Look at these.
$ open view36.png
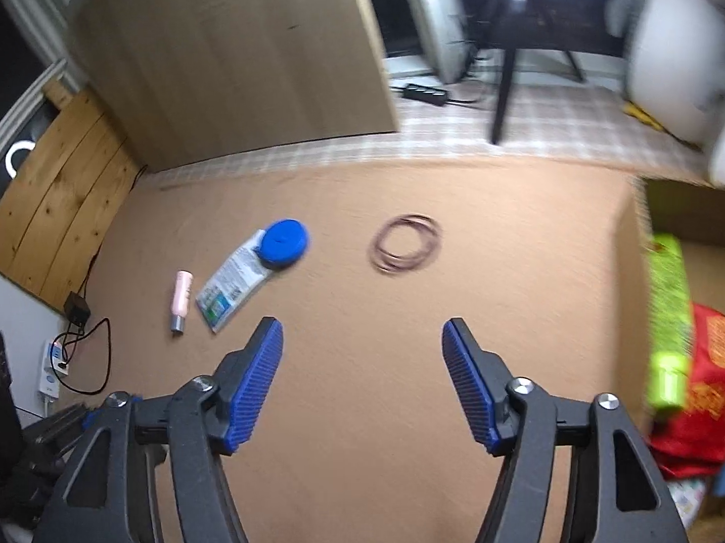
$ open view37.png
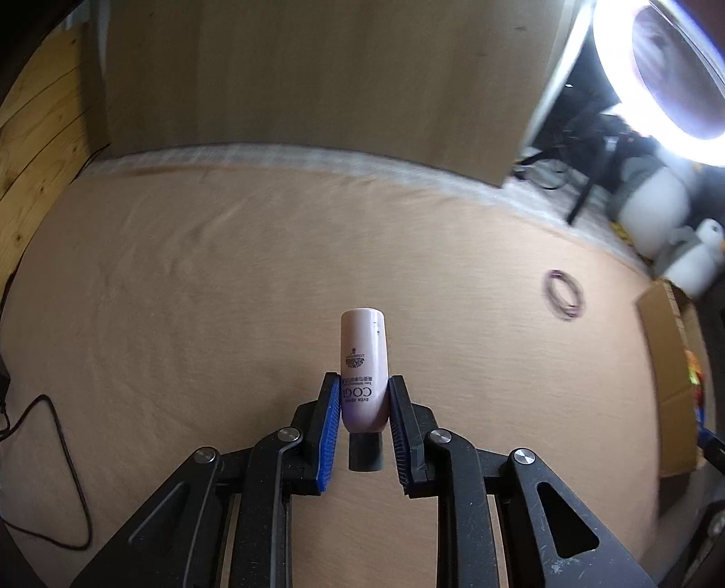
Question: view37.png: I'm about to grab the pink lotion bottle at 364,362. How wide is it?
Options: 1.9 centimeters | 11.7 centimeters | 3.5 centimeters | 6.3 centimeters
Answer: 1.9 centimeters

